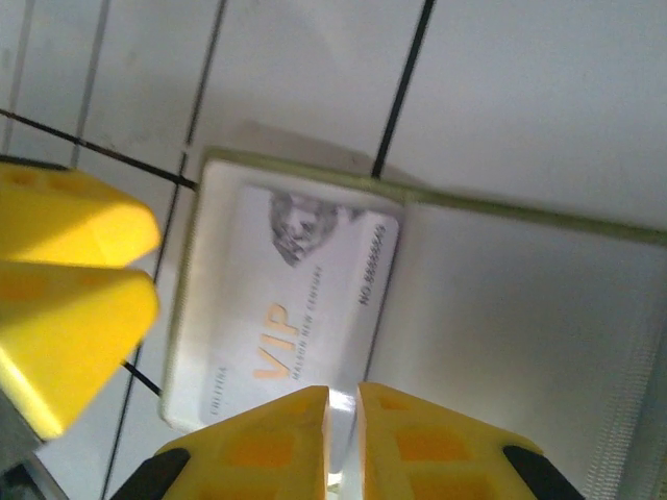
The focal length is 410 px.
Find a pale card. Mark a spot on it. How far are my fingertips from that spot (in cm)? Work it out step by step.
Where the fingertips would meet: at (342, 406), depth: about 9.3 cm
Pale card: at (292, 303), depth: about 13.2 cm
Ahead = object depth - fingertip depth = 13.2 - 9.3 = 3.9 cm
Right of the fingertips: about -1.5 cm
Down from the fingertips: about -1.9 cm
Total distance = sqrt(ahead^2 + right^2 + down^2) = sqrt(3.9^2 + (-1.5)^2 + (-1.9)^2) = 4.6 cm
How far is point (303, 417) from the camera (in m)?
0.074
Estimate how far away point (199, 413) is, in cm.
14.4
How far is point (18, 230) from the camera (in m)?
0.123
